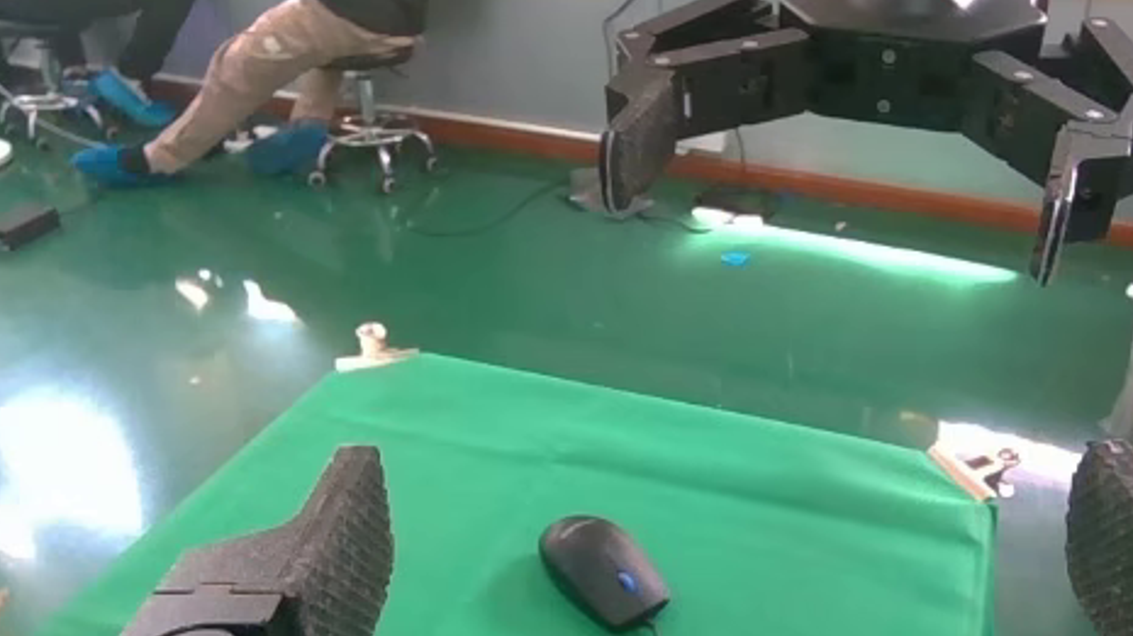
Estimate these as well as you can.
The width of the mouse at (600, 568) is fifty-seven millimetres.
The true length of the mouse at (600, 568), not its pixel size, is ninety-five millimetres.
